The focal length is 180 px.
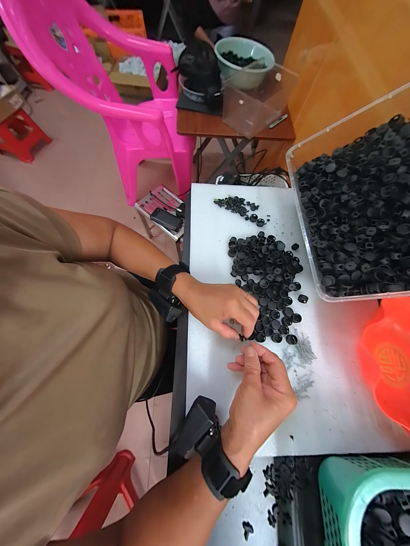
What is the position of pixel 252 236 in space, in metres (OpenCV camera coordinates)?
(0.103, -0.079, 0.376)

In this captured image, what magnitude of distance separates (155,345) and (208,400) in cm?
16.4

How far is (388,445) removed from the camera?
274 mm

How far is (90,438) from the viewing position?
187 mm

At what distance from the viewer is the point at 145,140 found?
88.2 centimetres

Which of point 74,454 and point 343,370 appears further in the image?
point 343,370

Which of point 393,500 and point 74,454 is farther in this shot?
point 393,500

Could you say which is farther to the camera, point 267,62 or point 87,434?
point 267,62

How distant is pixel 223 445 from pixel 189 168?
3.753ft

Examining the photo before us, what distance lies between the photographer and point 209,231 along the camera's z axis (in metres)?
0.384

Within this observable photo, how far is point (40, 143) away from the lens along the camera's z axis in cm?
144.0

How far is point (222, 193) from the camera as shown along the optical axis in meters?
0.415

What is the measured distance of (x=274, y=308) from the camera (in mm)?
329

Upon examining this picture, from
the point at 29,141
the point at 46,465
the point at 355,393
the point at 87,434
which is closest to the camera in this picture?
the point at 46,465

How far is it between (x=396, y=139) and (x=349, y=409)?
1.453ft

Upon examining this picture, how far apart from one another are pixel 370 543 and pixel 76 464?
0.326 metres

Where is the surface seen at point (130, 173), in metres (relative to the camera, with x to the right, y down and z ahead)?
(-0.475, -0.638, 1.119)

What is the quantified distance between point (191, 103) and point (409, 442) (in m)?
1.354

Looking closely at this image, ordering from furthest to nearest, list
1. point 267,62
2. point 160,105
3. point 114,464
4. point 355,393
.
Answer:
point 160,105, point 267,62, point 114,464, point 355,393

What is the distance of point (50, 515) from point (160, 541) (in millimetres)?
117

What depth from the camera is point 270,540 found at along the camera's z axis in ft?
0.785

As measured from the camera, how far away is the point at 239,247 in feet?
1.193

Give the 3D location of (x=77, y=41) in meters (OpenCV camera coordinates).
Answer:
(-0.568, -1.030, 0.780)
